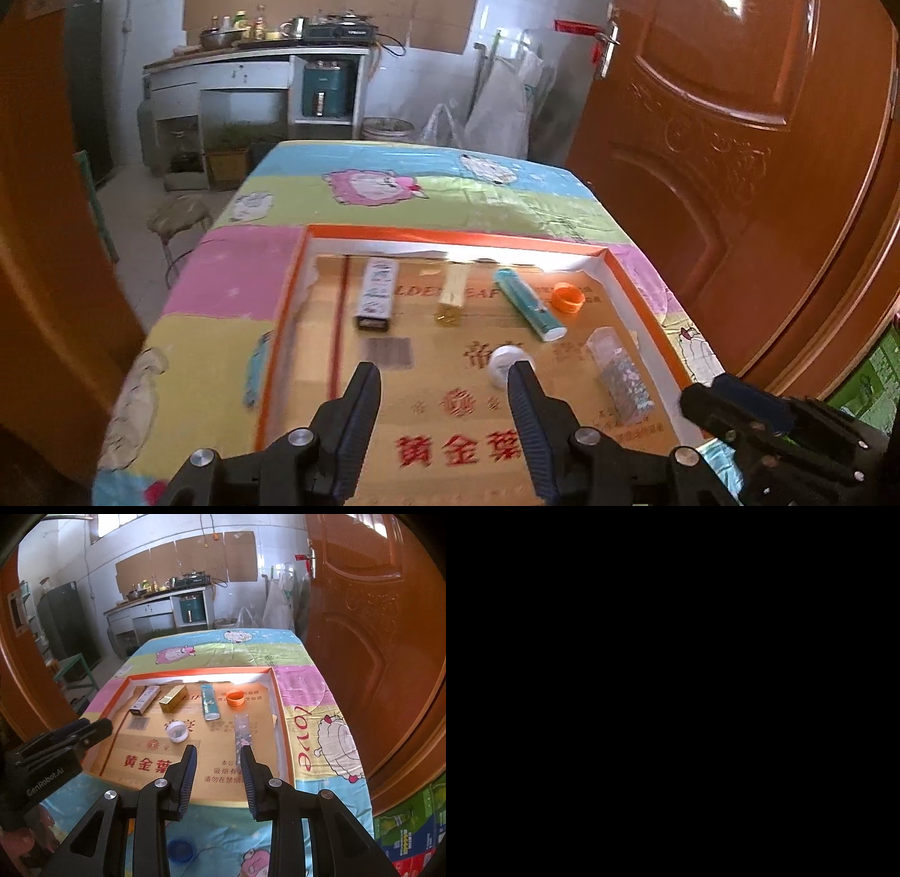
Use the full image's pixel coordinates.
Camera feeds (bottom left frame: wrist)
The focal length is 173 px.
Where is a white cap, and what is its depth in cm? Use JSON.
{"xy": [177, 731], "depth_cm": 23.2}
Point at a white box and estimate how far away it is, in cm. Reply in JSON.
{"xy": [144, 699], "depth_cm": 29.3}
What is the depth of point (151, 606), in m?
1.399
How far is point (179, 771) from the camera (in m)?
0.089
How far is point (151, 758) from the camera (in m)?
0.220
